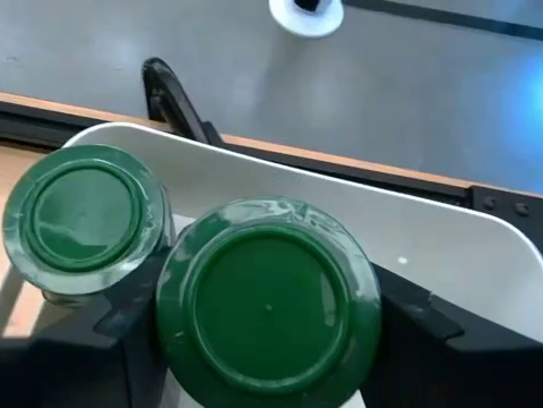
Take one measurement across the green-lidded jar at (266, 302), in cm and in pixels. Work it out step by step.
Actual span ≈ 4.4 cm
Opposite edges: (156, 302), (380, 302)
Apparent span = 380 - 156 = 224 px
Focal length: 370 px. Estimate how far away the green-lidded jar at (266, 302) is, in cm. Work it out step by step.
Depth = focal length · actual span / apparent span = 370 · 4.4 / 224 = 7.3 cm
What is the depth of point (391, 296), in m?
0.074
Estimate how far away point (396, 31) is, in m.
1.464
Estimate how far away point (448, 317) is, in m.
0.065
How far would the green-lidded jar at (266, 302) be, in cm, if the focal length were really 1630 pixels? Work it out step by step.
Depth = focal length · actual span / apparent span = 1630 · 4.4 / 224 = 32.0 cm
